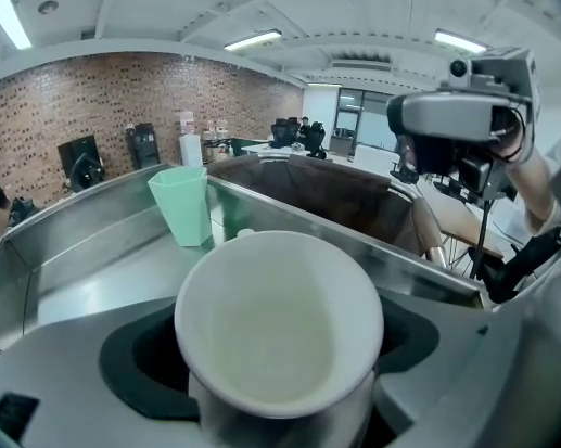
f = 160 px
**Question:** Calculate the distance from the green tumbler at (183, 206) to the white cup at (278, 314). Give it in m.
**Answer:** around 0.14 m

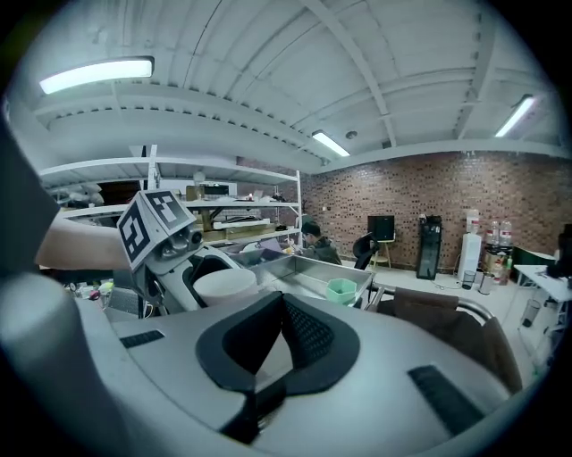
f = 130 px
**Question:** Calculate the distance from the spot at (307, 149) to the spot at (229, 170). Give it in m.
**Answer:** around 2.37 m

